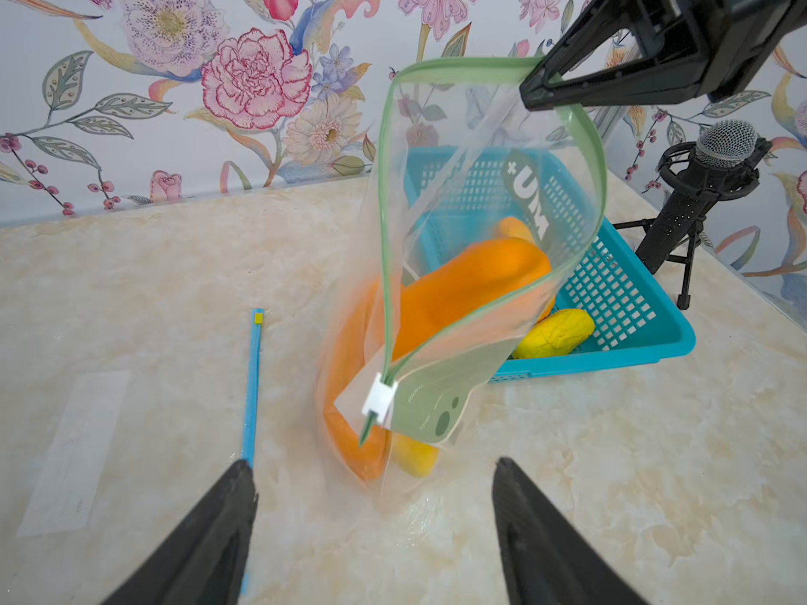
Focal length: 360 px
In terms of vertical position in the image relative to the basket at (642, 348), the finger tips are further down.
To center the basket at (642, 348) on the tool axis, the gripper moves 25.6 cm to the right and 12.2 cm down.
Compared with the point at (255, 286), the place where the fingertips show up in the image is lower.
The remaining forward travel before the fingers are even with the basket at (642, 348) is 21.4 cm.
